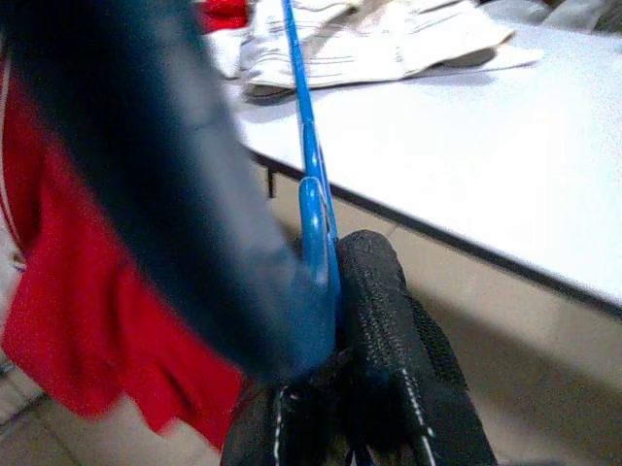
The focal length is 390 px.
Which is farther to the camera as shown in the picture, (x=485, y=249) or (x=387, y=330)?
(x=485, y=249)

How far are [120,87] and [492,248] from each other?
278mm

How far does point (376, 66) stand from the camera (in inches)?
18.72

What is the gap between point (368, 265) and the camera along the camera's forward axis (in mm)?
76

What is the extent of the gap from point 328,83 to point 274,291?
418 millimetres

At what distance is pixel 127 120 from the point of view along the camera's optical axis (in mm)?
65

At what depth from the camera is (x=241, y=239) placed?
0.073 meters

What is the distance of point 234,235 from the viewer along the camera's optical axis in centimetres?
7.3

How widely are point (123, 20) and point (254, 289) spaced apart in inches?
1.73

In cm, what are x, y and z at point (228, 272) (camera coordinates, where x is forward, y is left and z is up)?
(7.0, 1.5, -0.8)

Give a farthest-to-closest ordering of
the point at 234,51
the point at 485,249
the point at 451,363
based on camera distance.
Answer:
1. the point at 234,51
2. the point at 485,249
3. the point at 451,363

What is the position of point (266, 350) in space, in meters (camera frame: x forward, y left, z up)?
(0.065, 0.007, -0.020)

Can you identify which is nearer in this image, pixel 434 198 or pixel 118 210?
pixel 118 210

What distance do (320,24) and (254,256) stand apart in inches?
16.64

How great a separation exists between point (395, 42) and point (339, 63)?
0.093m

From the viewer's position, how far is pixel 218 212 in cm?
7.2

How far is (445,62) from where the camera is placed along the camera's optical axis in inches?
19.00

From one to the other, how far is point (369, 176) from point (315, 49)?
18.1cm

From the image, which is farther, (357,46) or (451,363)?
(357,46)

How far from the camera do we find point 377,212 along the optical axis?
318 mm

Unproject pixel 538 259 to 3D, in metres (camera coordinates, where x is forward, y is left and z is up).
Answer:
(0.276, -0.161, -0.022)

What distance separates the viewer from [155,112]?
60mm

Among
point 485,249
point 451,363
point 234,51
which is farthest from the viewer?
point 234,51
